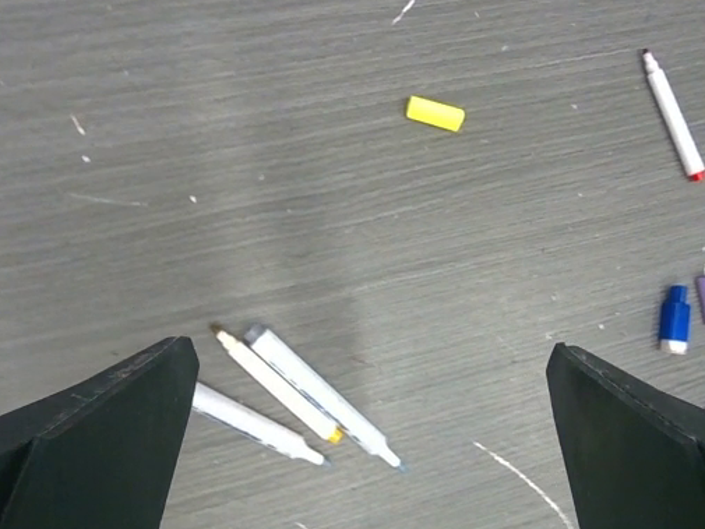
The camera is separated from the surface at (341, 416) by 12.2in.
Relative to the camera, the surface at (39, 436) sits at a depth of 3.4in.
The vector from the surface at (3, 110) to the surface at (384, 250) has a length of 8.0in.
